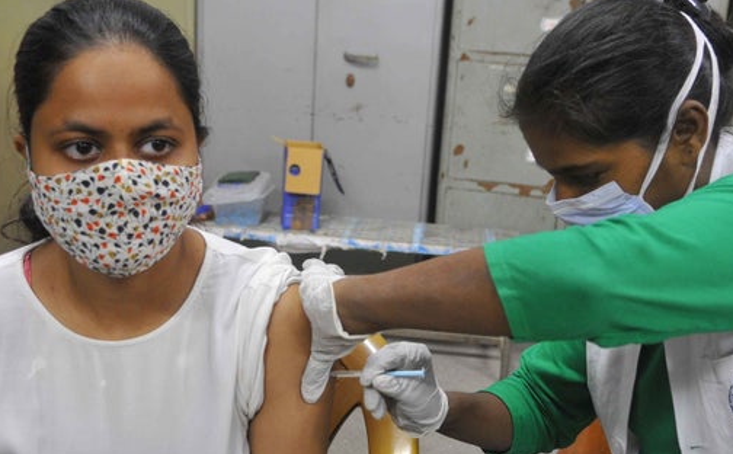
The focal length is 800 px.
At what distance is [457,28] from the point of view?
12.1 ft

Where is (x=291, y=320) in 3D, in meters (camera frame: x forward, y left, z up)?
(1.14, 0.11, -0.13)

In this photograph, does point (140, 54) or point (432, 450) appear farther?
point (432, 450)

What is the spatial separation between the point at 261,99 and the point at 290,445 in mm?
2895

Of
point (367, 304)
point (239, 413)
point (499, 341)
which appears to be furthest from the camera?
point (499, 341)

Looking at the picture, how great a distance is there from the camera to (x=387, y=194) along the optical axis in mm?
3865

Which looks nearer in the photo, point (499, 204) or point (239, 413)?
point (239, 413)

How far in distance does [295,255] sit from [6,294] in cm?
264

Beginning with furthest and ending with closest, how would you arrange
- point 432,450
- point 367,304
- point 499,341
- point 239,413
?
point 499,341 → point 432,450 → point 239,413 → point 367,304

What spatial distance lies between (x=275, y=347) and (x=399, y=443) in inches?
9.0

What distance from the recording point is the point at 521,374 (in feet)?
4.69

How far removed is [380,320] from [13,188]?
354cm

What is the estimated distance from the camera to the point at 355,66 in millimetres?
3748

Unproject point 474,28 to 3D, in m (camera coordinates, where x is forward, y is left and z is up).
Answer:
(3.68, -0.50, 0.91)

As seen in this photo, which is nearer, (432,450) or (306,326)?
(306,326)

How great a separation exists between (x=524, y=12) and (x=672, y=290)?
9.80ft

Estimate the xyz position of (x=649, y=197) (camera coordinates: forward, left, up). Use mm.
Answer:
(1105, -397, 42)

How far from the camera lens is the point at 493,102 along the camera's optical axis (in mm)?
3730

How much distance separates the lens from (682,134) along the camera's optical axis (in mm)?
1071

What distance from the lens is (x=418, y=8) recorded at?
11.9 ft

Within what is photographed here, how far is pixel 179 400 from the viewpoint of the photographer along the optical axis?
110 cm

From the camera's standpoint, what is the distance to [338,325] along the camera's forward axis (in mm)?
985

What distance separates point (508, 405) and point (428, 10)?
263cm
